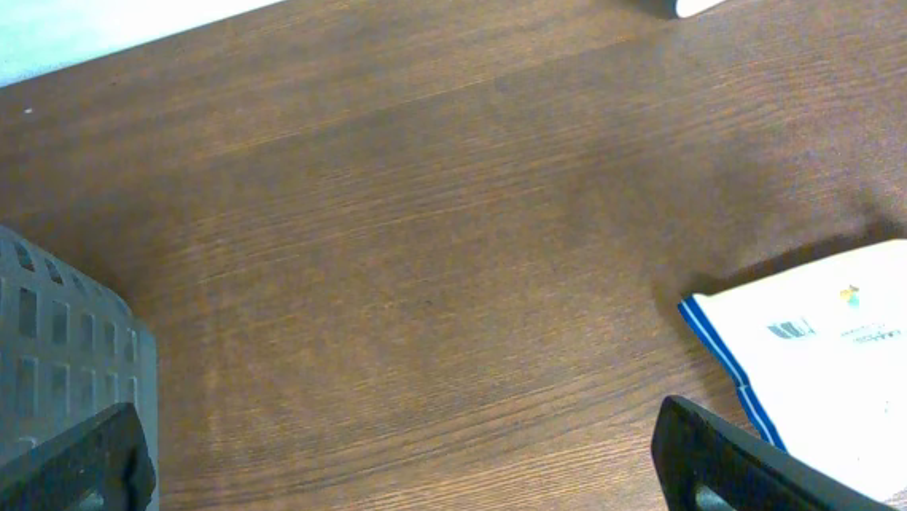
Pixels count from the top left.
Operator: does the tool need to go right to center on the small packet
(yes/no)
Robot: Yes
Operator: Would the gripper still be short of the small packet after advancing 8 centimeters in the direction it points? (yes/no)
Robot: Yes
